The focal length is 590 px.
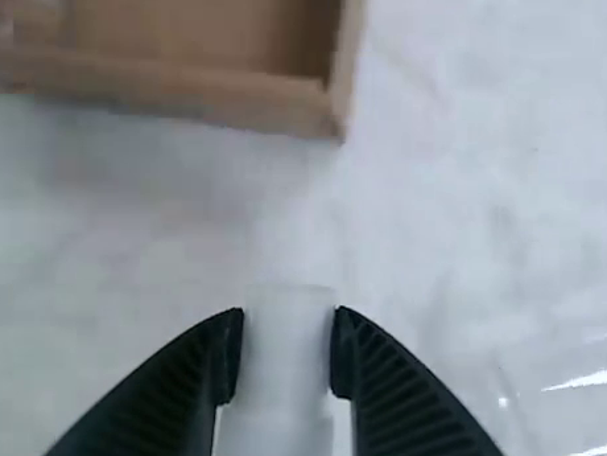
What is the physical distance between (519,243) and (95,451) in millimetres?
130

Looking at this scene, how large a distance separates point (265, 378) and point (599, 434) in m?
0.10

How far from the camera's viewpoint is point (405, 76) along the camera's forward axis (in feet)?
0.59

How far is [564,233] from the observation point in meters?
0.17

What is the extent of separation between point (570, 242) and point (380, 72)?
0.244ft

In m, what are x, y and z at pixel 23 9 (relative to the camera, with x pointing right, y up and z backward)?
(-0.093, 0.072, -0.199)

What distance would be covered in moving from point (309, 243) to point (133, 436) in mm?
98

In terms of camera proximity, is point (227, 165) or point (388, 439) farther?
point (227, 165)

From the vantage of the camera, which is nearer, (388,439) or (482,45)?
(388,439)

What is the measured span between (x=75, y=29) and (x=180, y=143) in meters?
0.05

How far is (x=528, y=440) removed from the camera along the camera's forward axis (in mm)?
170

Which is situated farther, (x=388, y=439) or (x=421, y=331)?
(x=421, y=331)

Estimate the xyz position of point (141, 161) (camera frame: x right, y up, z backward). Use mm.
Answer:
(-53, 22, -194)

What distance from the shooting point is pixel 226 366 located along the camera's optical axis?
122 mm

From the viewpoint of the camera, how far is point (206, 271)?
187 millimetres

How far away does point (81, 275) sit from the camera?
196 millimetres

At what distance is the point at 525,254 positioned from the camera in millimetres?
173

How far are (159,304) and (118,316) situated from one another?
0.01m

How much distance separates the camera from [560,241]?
6.78 inches

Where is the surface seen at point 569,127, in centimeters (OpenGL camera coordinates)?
(7.7, 2.9, -17.3)

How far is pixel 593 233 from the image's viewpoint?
171 millimetres
